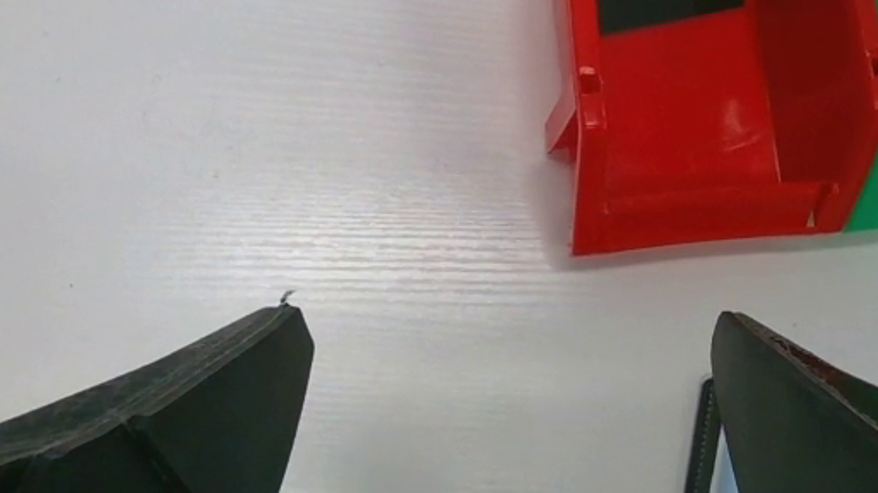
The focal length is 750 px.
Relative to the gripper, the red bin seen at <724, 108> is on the right.
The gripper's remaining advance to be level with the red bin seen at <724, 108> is 18.6 centimetres.
